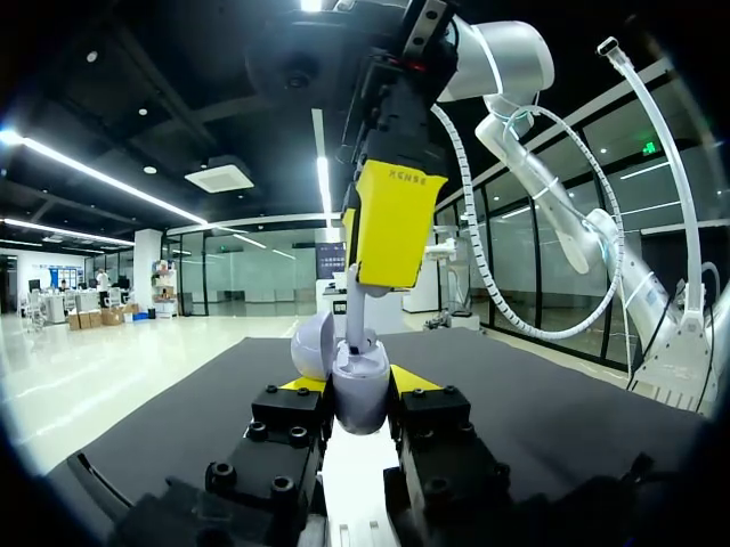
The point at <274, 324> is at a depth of 157.7 in.
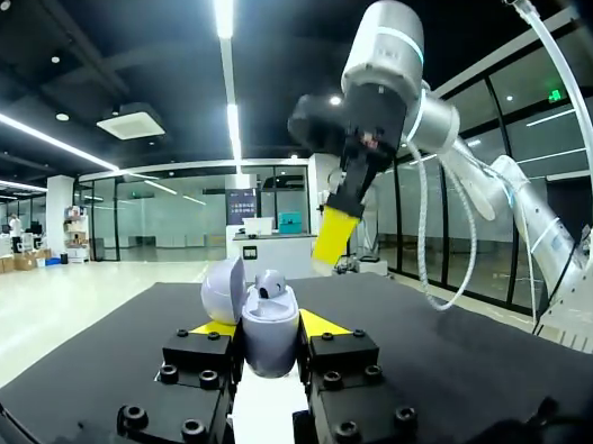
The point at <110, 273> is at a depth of 125.7 in.
